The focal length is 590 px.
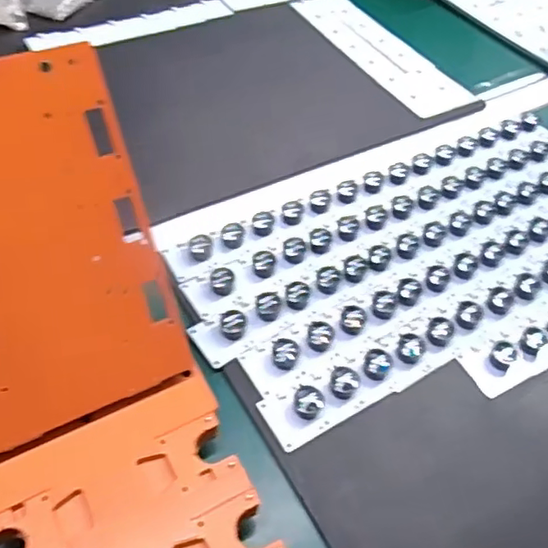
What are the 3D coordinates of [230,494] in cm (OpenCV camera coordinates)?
(-2.8, 14.2, 39.2)

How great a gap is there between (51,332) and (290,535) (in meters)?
0.213

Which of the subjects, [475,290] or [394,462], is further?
[475,290]

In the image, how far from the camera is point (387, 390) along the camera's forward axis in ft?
1.568

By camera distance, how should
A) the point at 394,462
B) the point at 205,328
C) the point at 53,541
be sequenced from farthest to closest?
the point at 205,328, the point at 394,462, the point at 53,541

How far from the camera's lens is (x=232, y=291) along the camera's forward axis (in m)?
0.526

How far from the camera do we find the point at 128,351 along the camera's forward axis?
40.9cm

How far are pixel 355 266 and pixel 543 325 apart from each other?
16.9 centimetres

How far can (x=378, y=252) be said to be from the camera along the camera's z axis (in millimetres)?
545

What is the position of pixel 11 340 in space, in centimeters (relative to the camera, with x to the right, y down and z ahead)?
(-16.8, 4.2, 37.8)

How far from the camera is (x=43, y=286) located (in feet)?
1.247

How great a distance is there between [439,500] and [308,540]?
102mm

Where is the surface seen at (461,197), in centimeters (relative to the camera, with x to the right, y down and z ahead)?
(20.0, -8.3, 63.6)

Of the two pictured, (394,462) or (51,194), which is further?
(394,462)

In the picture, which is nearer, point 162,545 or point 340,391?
point 162,545

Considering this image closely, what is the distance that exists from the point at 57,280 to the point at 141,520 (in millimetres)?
160

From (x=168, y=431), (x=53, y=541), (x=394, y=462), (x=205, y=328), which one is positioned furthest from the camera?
(x=205, y=328)

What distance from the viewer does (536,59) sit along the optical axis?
2.667 ft

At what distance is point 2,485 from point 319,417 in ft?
0.730

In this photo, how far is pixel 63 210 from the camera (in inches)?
14.86

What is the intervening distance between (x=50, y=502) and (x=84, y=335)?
106 mm

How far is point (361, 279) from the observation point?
0.548 meters

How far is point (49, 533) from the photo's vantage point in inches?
14.50
